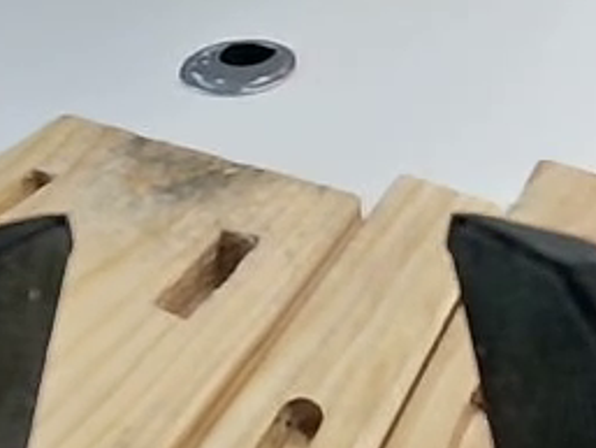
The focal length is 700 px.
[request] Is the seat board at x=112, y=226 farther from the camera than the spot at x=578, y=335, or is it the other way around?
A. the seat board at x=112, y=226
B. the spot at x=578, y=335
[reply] A.
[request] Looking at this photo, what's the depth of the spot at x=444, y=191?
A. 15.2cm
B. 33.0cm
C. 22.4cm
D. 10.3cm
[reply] C.
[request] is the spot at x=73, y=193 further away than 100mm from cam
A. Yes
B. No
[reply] A.
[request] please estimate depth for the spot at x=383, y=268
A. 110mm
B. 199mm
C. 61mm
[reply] B.
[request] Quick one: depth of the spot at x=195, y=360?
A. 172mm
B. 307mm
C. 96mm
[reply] A.
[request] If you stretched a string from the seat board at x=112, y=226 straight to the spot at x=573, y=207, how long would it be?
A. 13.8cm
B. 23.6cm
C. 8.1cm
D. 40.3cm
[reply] A.
